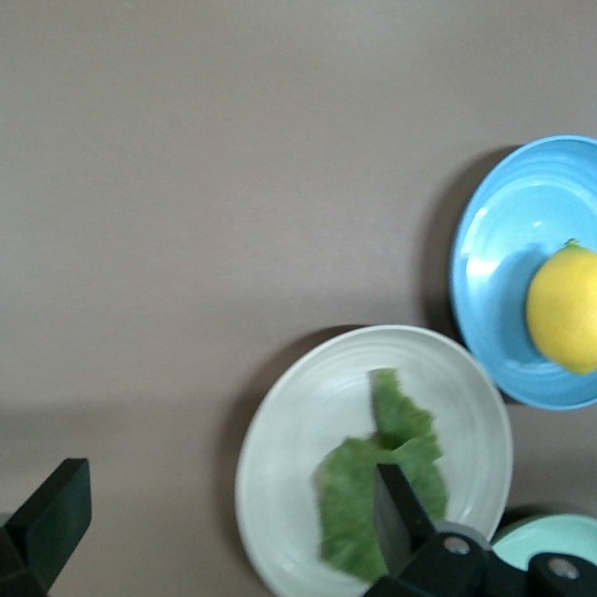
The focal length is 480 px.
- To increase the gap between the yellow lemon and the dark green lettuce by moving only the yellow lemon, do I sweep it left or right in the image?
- right
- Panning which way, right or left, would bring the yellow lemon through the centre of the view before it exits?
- right
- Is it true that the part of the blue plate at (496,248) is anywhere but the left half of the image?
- yes
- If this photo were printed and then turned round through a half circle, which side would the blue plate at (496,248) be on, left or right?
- left
